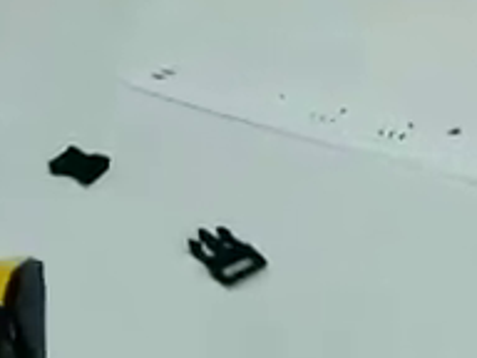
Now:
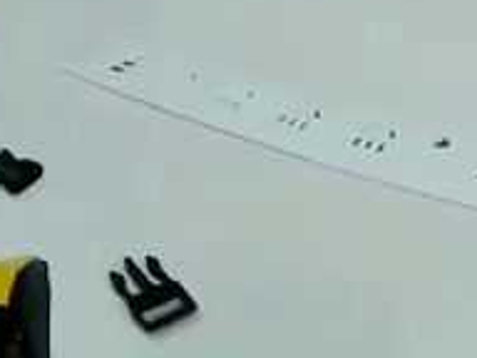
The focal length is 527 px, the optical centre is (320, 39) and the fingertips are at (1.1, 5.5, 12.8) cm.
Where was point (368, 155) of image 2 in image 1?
[391, 143]
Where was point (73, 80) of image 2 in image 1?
[118, 88]
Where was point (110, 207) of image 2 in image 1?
[169, 193]
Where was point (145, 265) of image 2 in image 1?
[217, 233]
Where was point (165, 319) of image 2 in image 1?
[239, 274]
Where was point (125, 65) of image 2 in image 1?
[165, 74]
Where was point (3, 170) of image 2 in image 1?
[72, 164]
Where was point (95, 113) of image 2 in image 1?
[145, 115]
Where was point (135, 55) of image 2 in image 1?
[170, 65]
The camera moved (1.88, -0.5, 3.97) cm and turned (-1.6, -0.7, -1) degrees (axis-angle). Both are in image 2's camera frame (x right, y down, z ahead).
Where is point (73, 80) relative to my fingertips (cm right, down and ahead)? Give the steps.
Match in image 1: (118, 88)
Lens distortion: too large to triangulate
Depth ≈ 29.9 cm
Right of the camera ≈ -15.3 cm
Down from the camera ≈ 2.6 cm
From the fingertips = (right, down, depth) - fingertips = (-15.3, 2.6, 29.9) - (1.1, 5.5, 12.8) = (-16.4, -2.9, 17.1) cm
Would closing now pinch that exact spot? no
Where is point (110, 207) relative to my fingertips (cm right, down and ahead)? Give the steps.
Match in image 1: (169, 193)
Lens distortion: too large to triangulate
Depth ≈ 19.5 cm
Right of the camera ≈ -8.6 cm
Down from the camera ≈ 6.9 cm
From the fingertips = (right, down, depth) - fingertips = (-8.6, 6.9, 19.5) - (1.1, 5.5, 12.8) = (-9.7, 1.4, 6.7) cm
Would closing now pinch that exact spot? no
